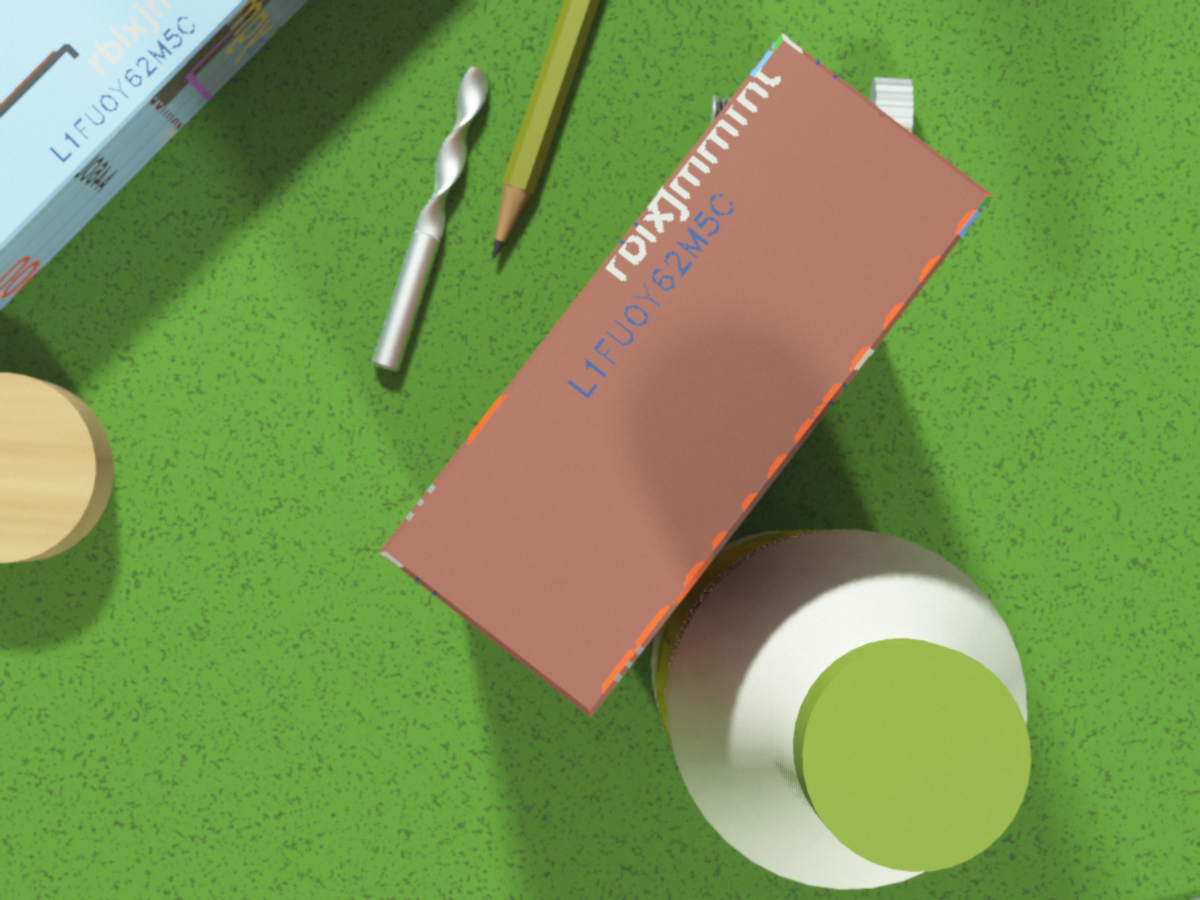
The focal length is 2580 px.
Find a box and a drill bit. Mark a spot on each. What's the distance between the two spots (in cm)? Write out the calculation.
Box: pixel (686, 375), depth: about 38.9 cm
Drill bit: pixel (429, 228), depth: about 56.8 cm
Gap in the image plane: about 6.3 cm
Depth gap = 56.8 - 38.9 = 17.9 cm
Straight-line distance = sqrt(gap in the image plane^2 + depth gap^2) = sqrt(6.3^2 + 17.9^2) = 19.0 cm
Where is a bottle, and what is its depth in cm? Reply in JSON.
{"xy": [844, 706], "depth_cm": 33.9}
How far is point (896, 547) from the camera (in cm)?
42.7
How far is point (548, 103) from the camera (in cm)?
56.6
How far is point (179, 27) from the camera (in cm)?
53.3
